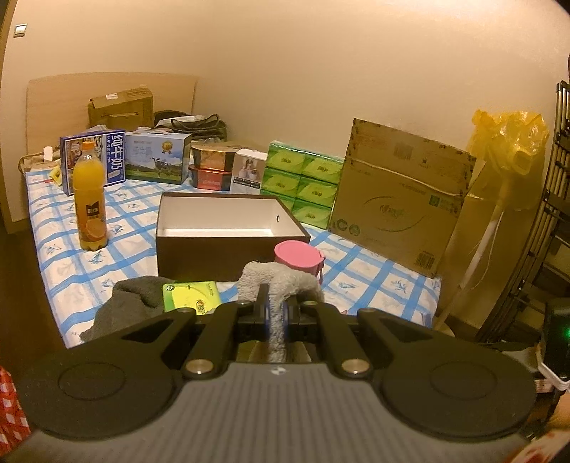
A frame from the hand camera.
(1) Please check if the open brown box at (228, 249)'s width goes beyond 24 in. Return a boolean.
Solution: false
